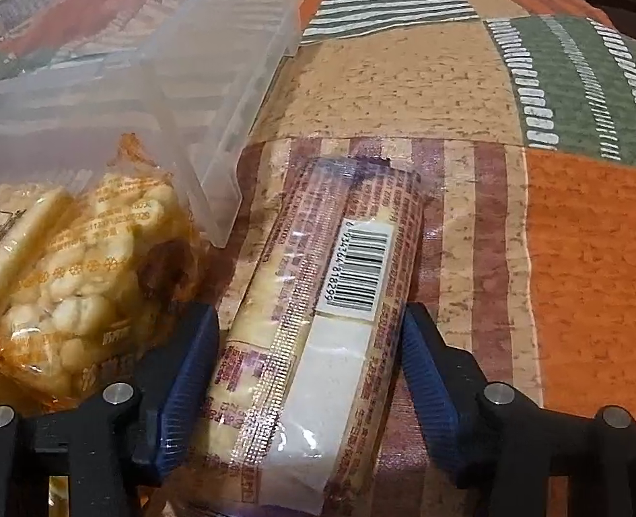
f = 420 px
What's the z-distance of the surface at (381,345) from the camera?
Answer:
About 10.4 cm.
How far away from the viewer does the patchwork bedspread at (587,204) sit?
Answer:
The patchwork bedspread at (587,204) sits about 13.6 cm away.
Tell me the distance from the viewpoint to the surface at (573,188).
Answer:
Roughly 13.9 cm from the viewpoint.
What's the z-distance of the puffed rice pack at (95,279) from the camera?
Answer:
It's 9.8 cm away.
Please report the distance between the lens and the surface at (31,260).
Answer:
9.7 cm.
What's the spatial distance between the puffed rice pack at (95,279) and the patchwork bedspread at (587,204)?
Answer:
That's roughly 16.8 cm.
